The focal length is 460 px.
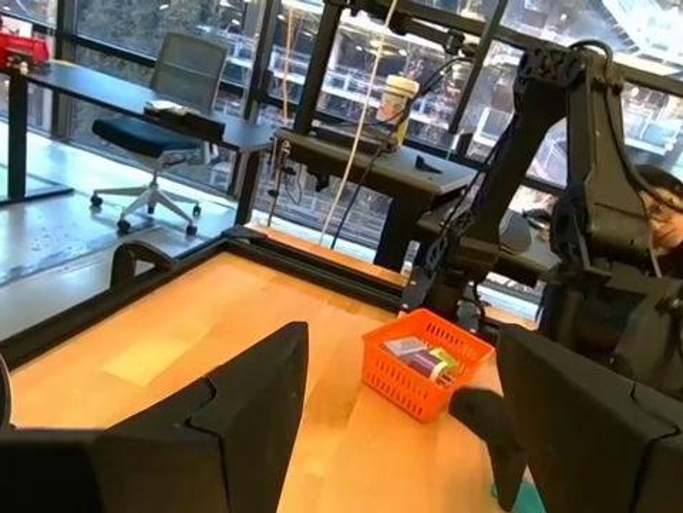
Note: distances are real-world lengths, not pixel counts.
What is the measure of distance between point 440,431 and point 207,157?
2.716 m

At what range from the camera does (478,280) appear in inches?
26.73

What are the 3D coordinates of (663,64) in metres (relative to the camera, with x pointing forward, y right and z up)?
(2.916, 2.109, 1.253)

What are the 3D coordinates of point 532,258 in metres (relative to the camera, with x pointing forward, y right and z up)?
(1.009, 0.427, -0.005)

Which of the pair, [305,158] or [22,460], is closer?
[22,460]

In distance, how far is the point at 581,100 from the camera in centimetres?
45.7

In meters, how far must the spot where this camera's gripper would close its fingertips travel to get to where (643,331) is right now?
0.286

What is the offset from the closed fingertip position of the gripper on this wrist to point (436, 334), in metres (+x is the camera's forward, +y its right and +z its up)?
(0.503, 0.113, -0.084)

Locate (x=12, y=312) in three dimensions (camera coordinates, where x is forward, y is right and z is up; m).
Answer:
(1.762, -1.238, -0.212)

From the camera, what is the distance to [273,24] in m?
3.254

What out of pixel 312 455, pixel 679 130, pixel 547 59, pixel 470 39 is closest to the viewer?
pixel 312 455

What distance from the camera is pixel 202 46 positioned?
2.824 meters

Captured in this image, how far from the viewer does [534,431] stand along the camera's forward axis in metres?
0.085

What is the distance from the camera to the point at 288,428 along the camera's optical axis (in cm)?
9.0

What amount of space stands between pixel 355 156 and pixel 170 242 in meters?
1.849

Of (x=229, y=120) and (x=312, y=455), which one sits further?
(x=229, y=120)

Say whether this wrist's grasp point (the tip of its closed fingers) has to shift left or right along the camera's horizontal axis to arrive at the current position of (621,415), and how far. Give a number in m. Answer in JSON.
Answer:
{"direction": "right", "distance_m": 0.024}

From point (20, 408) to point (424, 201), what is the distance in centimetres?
86.5

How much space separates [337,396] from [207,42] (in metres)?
2.863

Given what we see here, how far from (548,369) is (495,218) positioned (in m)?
0.583

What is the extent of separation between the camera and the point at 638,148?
3.132 metres

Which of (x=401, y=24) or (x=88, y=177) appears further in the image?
(x=88, y=177)

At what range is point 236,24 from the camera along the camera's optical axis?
3271 mm

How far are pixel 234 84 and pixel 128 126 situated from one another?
1040 mm

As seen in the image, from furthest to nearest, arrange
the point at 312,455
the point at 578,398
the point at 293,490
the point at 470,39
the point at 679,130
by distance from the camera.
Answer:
1. the point at 679,130
2. the point at 470,39
3. the point at 312,455
4. the point at 293,490
5. the point at 578,398

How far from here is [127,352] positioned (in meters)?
0.465

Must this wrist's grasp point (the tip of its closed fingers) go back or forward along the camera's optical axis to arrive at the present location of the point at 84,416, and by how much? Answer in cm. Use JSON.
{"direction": "forward", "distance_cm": 26.9}
